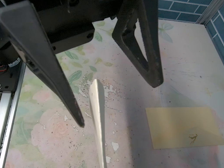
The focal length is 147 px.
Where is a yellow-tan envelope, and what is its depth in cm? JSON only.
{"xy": [181, 126], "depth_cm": 42.6}
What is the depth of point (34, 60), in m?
0.09
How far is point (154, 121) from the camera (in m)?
0.42
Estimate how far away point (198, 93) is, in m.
0.49
